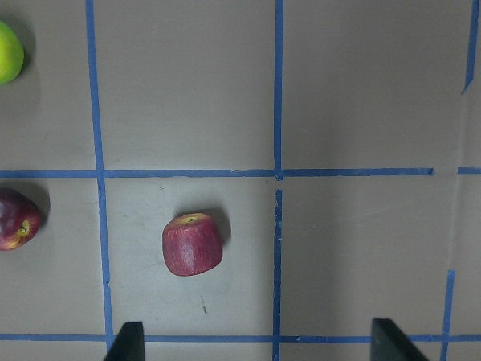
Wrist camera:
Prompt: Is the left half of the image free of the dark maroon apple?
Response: No.

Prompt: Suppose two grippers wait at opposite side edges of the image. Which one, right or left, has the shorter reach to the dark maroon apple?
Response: Left.

